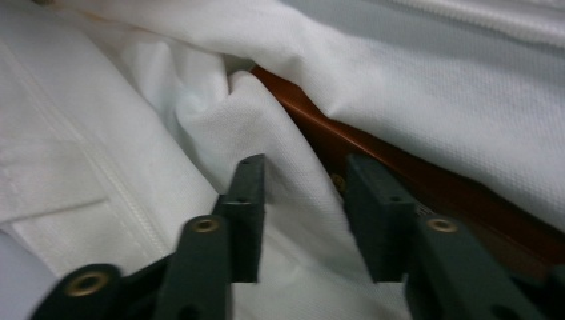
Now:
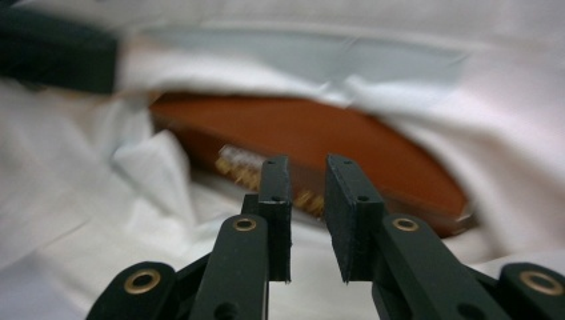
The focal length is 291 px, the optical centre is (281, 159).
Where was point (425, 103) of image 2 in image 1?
out of view
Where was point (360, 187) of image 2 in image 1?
on the gripper
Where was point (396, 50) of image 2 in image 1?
out of view
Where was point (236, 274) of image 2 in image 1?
on the gripper
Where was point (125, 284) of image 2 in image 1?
on the gripper
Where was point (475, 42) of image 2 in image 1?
out of view
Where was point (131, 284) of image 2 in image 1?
on the gripper
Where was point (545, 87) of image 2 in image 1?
out of view
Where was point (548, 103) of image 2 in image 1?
out of view
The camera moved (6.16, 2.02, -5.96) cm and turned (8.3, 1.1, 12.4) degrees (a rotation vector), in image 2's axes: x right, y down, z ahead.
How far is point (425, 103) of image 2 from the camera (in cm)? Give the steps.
Same point in image 1: out of view, so can't triangulate
Depth by eye ≈ 14.8 cm
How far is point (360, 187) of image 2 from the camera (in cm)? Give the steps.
Same point in image 1: it moves with the camera, so can't triangulate
Depth by eye ≈ 8.0 cm
